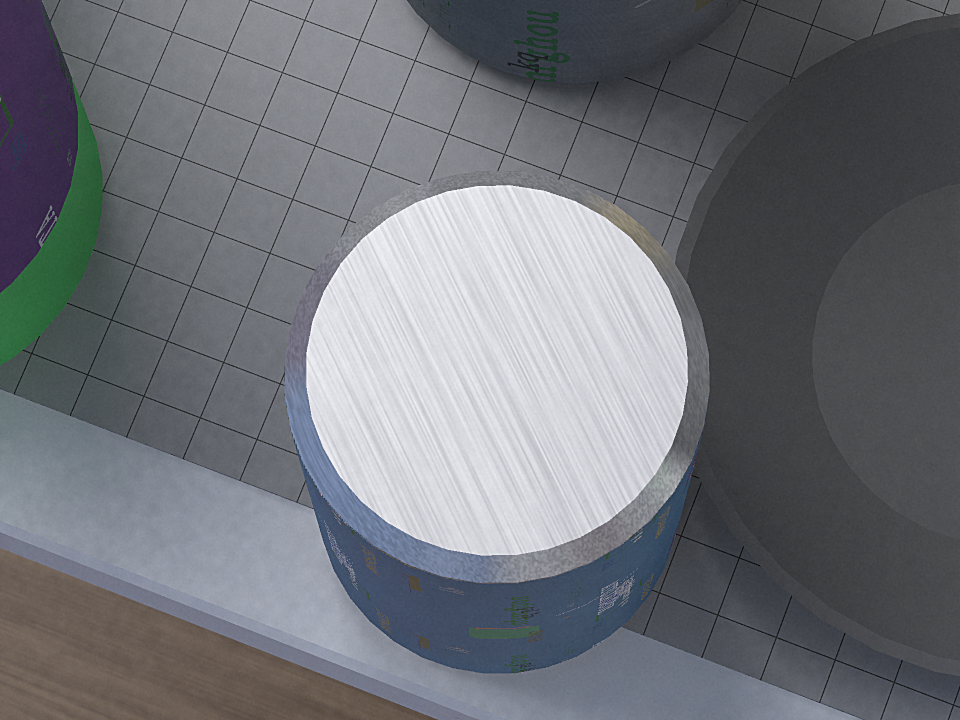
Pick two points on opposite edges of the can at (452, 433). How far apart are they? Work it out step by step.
True size ≈ 7.3 cm
Edge pixels: (305, 477), (708, 359)
Size in the image = √((708 − 305)² + (477 − 359)²) = 420 px
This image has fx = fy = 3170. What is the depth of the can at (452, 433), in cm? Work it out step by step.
Depth = focal length × true size / size in the image = 3170 × 7.3 / 420 = 55.1 cm
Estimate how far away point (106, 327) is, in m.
0.664
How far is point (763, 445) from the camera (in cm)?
64.2
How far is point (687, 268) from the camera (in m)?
0.642
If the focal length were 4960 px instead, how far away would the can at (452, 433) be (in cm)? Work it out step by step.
Depth = focal length × true size / size in the image = 4960 × 7.3 / 420 = 86.2 cm
